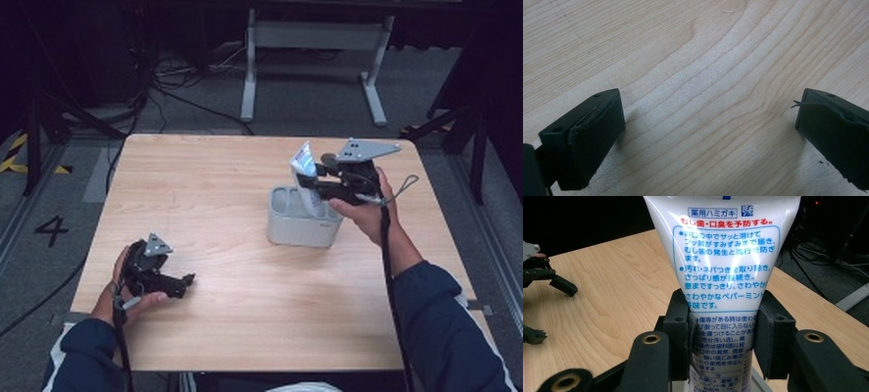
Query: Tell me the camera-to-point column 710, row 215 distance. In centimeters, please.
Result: 7.6 cm
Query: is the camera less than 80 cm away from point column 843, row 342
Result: yes
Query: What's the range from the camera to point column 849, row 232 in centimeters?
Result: 159.0 cm
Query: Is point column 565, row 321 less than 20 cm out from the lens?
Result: no
